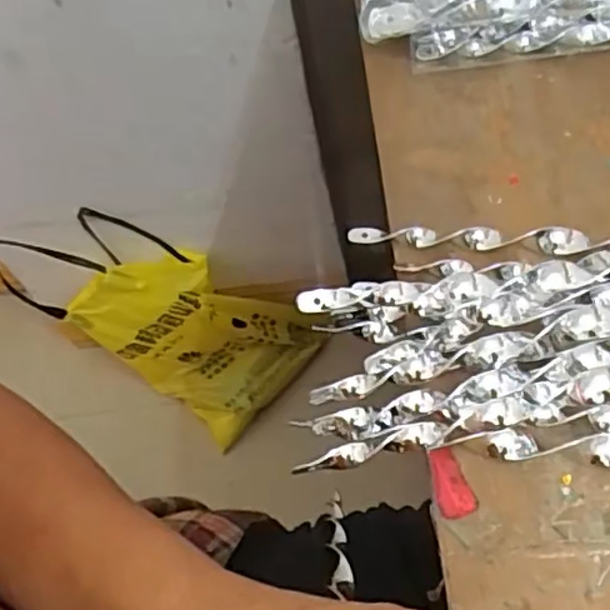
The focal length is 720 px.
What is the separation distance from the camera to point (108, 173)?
3.005 ft

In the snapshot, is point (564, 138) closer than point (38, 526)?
No

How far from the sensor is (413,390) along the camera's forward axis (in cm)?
35.2

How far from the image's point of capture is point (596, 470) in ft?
1.10

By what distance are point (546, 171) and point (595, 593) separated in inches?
9.93

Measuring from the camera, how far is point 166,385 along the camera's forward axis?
45.55 inches

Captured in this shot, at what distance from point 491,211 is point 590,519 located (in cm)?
19.2

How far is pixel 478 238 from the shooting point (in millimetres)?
402

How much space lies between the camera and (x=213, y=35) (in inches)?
29.17

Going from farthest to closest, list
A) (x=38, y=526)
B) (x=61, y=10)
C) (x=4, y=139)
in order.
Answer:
(x=4, y=139), (x=61, y=10), (x=38, y=526)

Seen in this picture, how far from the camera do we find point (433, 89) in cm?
48.1

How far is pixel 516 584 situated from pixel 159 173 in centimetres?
72.1

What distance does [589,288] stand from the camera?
1.161 ft

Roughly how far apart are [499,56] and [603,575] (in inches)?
13.67

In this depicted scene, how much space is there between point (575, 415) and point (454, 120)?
22.1 cm

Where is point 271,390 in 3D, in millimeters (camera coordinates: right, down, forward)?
(-43, 132, 1138)

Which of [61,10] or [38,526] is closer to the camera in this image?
[38,526]

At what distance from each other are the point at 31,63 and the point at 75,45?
2.00 inches

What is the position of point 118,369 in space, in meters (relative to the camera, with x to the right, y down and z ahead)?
(-0.288, 0.104, 1.240)

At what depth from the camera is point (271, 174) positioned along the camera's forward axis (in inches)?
36.46

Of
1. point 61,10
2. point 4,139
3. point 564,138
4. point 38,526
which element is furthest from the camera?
point 4,139

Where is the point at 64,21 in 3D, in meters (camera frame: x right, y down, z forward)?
(-0.218, -0.268, 0.739)
